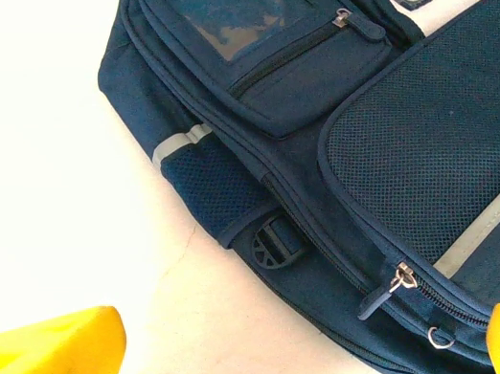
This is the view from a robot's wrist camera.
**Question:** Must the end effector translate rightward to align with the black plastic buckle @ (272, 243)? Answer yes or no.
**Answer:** No

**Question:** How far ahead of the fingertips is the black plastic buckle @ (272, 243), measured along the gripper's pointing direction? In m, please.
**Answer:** Roughly 0.133 m

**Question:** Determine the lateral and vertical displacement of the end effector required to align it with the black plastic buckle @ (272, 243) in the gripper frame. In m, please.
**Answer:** Left: 0.020 m / down: 0.067 m

